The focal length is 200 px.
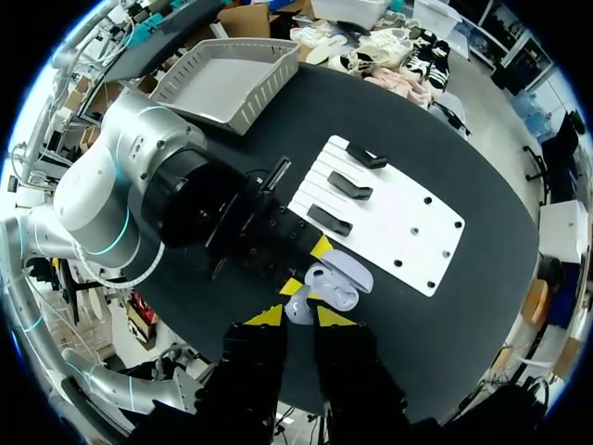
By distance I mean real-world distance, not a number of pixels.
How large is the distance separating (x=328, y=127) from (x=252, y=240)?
0.27m

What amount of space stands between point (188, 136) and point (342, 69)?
0.68 metres

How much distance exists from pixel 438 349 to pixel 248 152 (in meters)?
0.55

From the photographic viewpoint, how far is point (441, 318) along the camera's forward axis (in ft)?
0.92

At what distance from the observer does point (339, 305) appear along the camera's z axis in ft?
0.48

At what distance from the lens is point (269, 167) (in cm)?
33.0

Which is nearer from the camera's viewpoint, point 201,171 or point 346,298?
point 201,171

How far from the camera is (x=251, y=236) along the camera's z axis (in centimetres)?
16.6

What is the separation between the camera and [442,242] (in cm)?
27.8

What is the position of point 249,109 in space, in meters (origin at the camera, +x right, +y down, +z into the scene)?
(-0.093, -0.224, 0.297)

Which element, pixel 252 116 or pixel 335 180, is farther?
pixel 252 116

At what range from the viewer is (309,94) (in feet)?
1.07

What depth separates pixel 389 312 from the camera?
0.968ft

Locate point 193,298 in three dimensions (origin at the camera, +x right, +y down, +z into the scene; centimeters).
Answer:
(-22.1, 13.6, 34.2)

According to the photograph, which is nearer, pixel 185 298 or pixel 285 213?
pixel 285 213

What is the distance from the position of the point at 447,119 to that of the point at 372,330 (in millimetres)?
1199

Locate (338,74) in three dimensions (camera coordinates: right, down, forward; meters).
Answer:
(0.084, -0.350, 0.322)

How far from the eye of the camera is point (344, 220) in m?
0.30

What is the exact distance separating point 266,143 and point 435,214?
13.08 inches

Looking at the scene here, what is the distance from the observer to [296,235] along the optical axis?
0.531ft

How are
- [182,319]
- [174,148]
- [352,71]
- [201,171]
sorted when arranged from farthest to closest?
[352,71] > [182,319] > [174,148] > [201,171]

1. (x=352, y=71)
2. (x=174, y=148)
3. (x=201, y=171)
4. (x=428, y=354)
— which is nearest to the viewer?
(x=201, y=171)

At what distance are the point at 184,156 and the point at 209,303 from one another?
0.32 metres
